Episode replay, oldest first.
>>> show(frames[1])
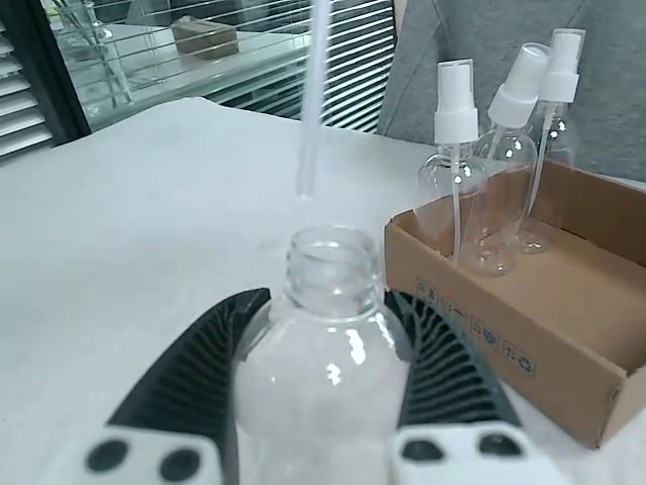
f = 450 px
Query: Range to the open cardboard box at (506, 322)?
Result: Somewhere near 229 mm.
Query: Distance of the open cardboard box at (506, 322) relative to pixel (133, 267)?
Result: Roughly 287 mm.
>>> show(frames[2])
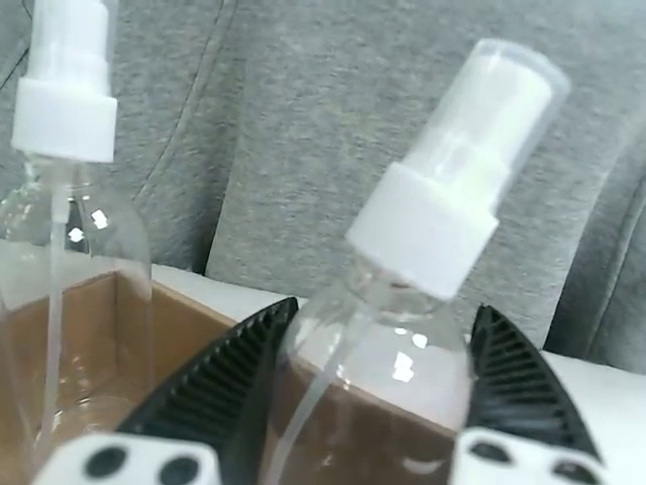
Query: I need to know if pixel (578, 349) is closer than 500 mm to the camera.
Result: yep
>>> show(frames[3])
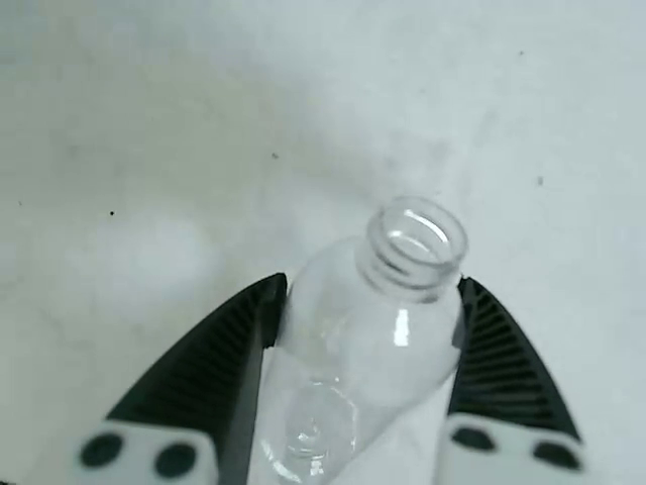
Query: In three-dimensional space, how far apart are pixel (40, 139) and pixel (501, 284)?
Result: 158 mm
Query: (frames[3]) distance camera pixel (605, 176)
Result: It's 153 mm away.
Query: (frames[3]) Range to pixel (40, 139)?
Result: Around 139 mm.
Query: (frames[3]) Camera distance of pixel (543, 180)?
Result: That's 152 mm.
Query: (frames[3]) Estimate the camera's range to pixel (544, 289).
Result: Somewhere near 165 mm.
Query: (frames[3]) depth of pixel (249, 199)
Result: Roughly 148 mm.
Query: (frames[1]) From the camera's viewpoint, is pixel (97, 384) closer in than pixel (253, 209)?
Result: yep
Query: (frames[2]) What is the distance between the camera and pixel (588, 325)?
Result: Maybe 256 mm.
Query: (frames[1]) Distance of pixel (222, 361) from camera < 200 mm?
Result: yep
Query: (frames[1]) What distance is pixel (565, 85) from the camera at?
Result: That's 279 mm.
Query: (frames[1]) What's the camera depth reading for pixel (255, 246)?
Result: It's 388 mm away.
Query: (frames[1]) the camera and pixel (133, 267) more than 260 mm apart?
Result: yep
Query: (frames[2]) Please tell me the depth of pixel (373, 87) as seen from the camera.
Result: Pixel (373, 87) sits about 202 mm away.
